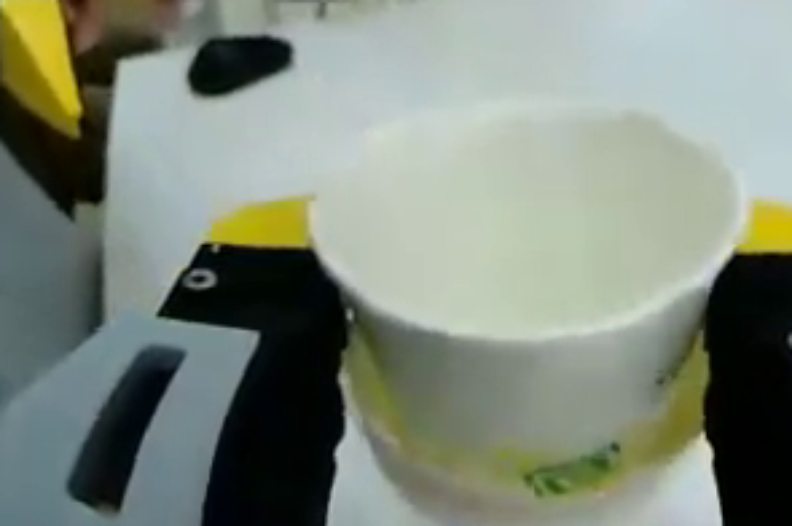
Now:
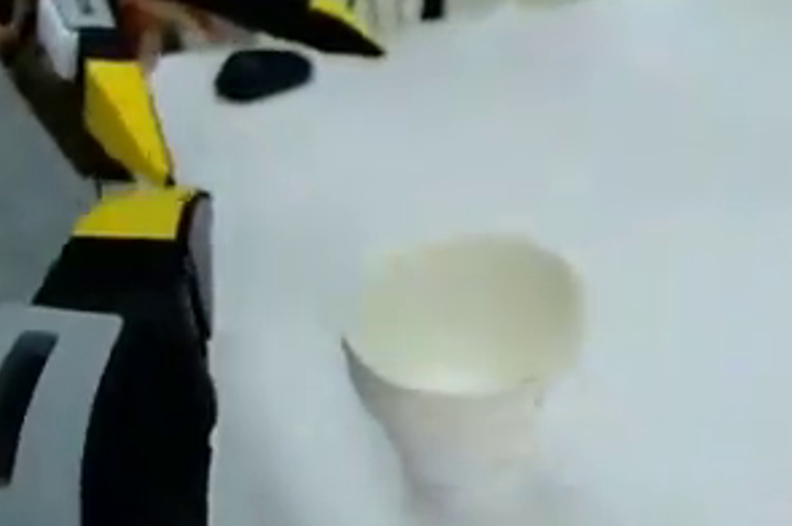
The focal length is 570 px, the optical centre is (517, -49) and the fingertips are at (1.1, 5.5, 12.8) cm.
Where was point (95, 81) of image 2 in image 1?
[6, 18]
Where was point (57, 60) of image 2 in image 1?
out of view
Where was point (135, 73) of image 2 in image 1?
[53, 8]
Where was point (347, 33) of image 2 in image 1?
out of view
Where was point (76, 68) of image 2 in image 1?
out of view
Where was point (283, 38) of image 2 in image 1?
out of view
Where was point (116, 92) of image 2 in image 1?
[29, 29]
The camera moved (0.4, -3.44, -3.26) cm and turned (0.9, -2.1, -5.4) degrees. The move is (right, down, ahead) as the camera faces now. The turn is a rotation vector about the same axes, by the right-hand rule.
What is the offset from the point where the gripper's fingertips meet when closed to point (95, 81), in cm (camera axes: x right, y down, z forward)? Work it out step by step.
Same point in image 1: (6, 18)
Lens distortion: too large to triangulate
Depth by eye ≈ 14.8 cm
Right of the camera ≈ -14.1 cm
Down from the camera ≈ 4.4 cm
From the fingertips = (right, down, depth) - fingertips = (-14.1, 4.4, 14.8) - (1.1, 5.5, 12.8) = (-15.2, -1.1, 2.0) cm
Is that point where the fingertips would close? no
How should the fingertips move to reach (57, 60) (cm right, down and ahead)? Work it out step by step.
Same point in image 1: out of view, so can't triangulate
Depth by eye ≈ 15.5 cm
Right of the camera ≈ -16.9 cm
Down from the camera ≈ 4.0 cm
From the fingertips = (right, down, depth) - fingertips = (-16.9, 4.0, 15.5) - (1.1, 5.5, 12.8) = (-18.0, -1.5, 2.7) cm
Is that point where the fingertips would close? no
